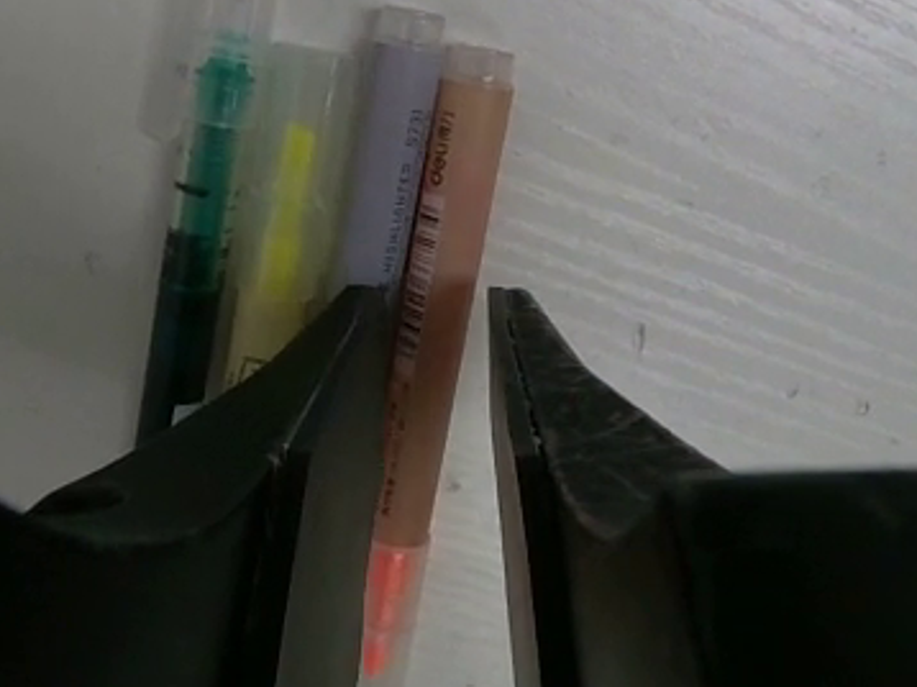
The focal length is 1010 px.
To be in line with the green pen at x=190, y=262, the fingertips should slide 3.7 cm to the left.
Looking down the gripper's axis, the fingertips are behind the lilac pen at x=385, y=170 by 1.9 cm.
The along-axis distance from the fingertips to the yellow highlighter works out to 1.2 cm.
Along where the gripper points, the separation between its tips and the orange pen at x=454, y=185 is 1.8 cm.
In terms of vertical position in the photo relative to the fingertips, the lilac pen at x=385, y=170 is further up.
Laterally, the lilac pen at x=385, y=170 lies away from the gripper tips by 0.8 cm to the left.
